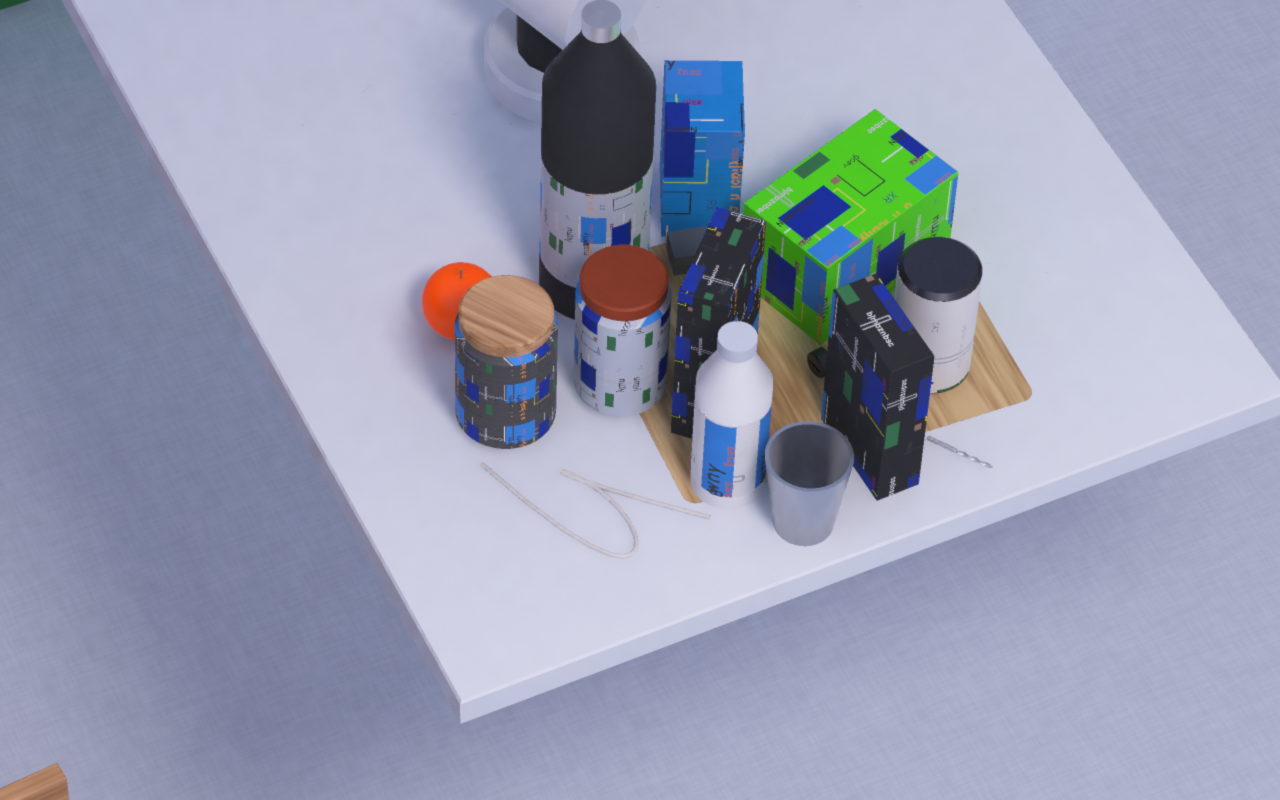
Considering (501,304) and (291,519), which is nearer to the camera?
(501,304)

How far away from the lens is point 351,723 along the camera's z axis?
4.265 metres

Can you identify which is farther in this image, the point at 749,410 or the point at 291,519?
the point at 291,519

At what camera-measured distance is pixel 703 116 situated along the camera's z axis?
3.622 metres

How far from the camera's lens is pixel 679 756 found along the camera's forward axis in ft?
13.949

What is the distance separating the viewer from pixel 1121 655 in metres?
4.339

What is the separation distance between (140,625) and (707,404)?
1.045 meters

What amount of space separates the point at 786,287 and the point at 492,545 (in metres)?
0.330

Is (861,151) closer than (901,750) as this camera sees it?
Yes

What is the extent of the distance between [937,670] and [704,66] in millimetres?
878

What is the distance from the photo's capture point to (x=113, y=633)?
14.180 ft

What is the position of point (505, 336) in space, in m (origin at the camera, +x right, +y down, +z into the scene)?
(-0.103, -0.048, 3.476)

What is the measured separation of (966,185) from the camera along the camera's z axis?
3.757 metres

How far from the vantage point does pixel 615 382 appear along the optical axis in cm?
355.3

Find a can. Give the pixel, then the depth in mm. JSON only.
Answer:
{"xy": [942, 303], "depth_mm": 3525}

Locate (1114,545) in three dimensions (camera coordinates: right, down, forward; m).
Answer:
(0.461, 0.141, 4.421)

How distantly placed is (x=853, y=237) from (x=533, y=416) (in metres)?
0.292

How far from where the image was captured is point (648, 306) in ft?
11.465
